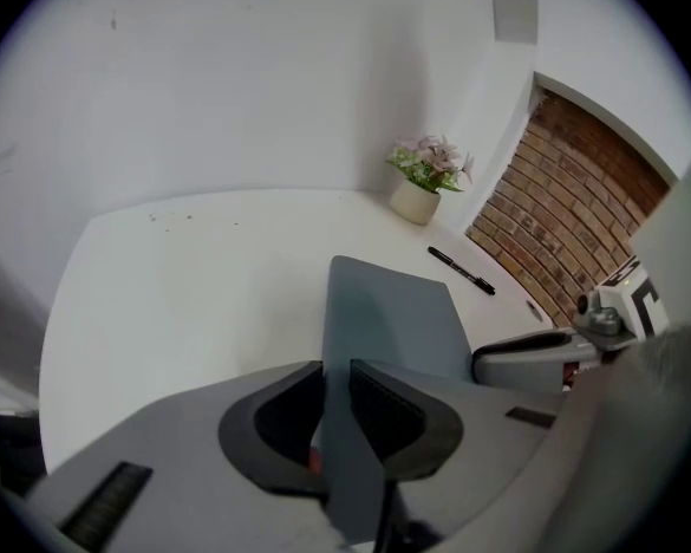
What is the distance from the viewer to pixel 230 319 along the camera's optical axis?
0.121m

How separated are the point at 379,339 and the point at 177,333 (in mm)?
158

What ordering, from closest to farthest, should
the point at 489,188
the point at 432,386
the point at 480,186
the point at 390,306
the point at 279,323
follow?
the point at 432,386 → the point at 279,323 → the point at 390,306 → the point at 480,186 → the point at 489,188

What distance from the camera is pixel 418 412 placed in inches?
2.03

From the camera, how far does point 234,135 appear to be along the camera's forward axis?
0.642 ft

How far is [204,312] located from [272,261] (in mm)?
82

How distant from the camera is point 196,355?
95mm

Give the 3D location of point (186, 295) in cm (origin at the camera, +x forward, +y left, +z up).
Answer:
(11.8, 13.3, -1.8)

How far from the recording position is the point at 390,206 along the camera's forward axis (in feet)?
1.357

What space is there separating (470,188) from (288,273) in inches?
27.58

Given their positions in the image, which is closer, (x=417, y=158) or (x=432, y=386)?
(x=432, y=386)

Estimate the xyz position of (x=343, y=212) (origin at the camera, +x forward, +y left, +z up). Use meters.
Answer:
(0.312, 0.004, 0.118)

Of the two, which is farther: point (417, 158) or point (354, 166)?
point (354, 166)

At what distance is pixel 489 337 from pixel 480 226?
713mm

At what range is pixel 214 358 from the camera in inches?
3.88

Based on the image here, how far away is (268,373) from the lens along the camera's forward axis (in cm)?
8.1

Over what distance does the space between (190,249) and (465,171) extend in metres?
0.510

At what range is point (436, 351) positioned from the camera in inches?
5.97

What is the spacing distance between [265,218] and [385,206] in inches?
11.73

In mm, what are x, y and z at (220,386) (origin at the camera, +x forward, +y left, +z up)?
(60, 53, -48)

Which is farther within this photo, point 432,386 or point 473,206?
point 473,206

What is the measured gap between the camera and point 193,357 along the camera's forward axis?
0.093 m

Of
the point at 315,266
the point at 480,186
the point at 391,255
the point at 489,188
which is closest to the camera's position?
the point at 315,266
